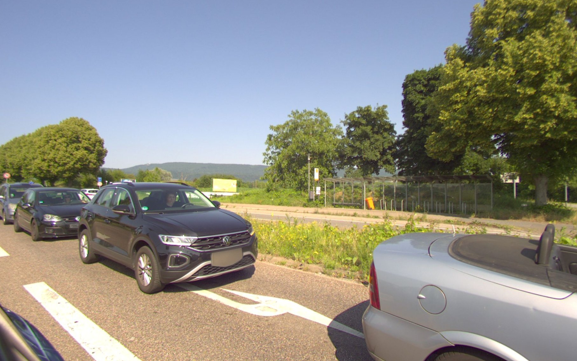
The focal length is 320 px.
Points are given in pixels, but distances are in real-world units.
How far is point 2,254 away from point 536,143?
21.0 m

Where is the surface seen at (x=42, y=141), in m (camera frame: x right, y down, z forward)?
(-52.41, -8.19, 67.05)

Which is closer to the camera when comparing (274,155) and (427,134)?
(427,134)

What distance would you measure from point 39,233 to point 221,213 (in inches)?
253

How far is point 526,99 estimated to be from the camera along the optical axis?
15.6m

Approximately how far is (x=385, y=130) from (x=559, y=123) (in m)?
17.7

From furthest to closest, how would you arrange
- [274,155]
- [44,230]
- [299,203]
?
1. [274,155]
2. [299,203]
3. [44,230]

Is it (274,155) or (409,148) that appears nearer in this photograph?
(409,148)

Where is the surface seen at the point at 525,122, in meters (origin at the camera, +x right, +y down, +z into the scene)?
(12.31, -2.92, 16.60)

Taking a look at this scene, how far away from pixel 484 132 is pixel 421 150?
403 inches

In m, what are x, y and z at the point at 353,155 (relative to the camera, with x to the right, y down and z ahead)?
(6.59, -2.42, 32.01)

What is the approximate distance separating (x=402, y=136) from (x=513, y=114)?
1918cm

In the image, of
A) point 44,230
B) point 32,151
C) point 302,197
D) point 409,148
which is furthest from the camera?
point 32,151

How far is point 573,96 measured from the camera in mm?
14438

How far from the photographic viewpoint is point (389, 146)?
3154cm

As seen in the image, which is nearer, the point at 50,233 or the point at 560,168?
the point at 50,233

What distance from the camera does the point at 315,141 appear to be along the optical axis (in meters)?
33.6

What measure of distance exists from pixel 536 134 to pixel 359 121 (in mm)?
17503

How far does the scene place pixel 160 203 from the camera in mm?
7102

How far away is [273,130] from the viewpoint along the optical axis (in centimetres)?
3747

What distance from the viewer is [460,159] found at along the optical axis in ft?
93.7

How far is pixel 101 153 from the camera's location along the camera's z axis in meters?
72.2

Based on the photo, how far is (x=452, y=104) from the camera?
842 inches
